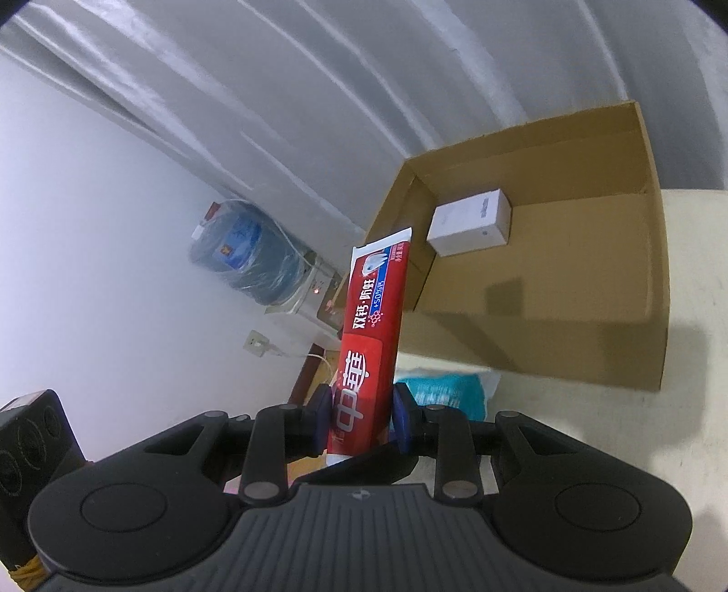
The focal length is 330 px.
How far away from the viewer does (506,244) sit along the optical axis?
1.195 feet

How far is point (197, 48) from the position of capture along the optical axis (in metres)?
0.463

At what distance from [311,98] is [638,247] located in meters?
0.571

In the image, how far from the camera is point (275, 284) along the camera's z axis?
1.169 meters

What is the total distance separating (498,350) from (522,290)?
0.102 m

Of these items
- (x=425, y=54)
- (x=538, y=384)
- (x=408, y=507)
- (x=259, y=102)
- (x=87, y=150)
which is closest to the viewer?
(x=408, y=507)

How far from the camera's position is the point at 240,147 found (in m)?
0.752

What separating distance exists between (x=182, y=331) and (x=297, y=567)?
123.7 cm

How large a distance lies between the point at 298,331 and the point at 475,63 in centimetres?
118.1

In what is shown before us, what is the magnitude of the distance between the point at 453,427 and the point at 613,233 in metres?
0.315

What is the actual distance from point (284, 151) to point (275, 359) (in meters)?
0.893

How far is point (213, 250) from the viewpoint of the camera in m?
1.034

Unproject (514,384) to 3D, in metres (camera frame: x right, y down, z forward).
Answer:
(0.144, 0.067, 0.283)

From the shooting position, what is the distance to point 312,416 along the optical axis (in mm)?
98

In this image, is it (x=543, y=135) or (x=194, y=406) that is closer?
(x=543, y=135)

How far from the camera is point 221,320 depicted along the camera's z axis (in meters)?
1.200

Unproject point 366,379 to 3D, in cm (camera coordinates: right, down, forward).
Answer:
(0.3, 2.8, 14.0)

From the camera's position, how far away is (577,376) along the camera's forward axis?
231 mm

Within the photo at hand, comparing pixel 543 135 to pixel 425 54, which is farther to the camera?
pixel 425 54

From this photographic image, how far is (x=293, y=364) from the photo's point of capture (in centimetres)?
144.0

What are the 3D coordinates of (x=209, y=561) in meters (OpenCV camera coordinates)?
(-0.022, 0.037, 0.037)

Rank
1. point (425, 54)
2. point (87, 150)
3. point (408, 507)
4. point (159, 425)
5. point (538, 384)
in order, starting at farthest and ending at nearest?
1. point (159, 425)
2. point (87, 150)
3. point (425, 54)
4. point (538, 384)
5. point (408, 507)
